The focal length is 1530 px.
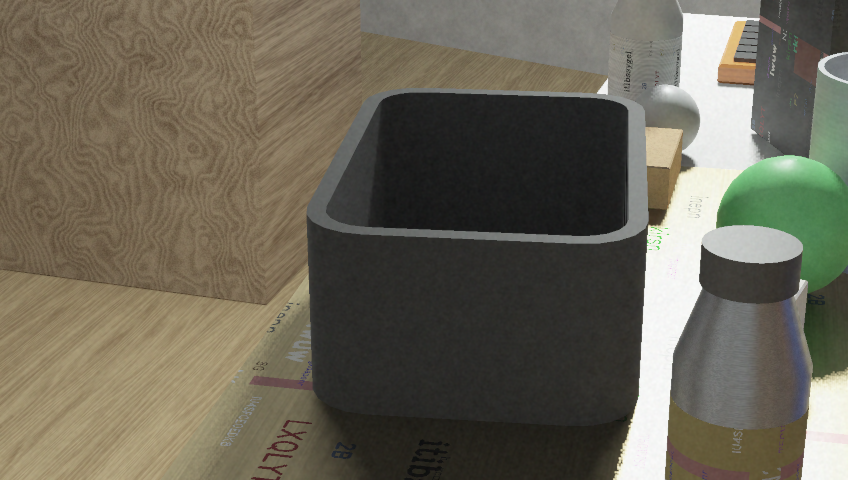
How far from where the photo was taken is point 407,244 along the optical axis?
594mm

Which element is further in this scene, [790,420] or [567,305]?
[567,305]

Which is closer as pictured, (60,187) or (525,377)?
(525,377)

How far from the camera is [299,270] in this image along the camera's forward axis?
3119 millimetres

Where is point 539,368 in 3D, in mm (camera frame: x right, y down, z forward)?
(46, 51, 608)

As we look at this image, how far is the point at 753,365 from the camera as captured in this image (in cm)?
45.4

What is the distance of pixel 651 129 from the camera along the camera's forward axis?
2.917 ft

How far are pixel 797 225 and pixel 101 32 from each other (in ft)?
7.663

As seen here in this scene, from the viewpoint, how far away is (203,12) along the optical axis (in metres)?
2.782

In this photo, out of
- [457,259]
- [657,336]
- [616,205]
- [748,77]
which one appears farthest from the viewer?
[748,77]

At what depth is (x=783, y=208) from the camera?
0.695 m

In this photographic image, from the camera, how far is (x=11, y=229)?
10.152 ft

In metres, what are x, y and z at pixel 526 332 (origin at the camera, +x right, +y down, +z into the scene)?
(0.040, 0.037, 0.602)

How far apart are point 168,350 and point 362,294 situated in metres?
2.243

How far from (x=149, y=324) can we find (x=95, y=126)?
1.306ft

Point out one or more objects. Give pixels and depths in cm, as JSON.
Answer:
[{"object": "bin", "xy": [482, 290], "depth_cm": 59.8}]

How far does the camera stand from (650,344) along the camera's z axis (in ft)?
2.245

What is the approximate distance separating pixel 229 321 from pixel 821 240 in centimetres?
228.8
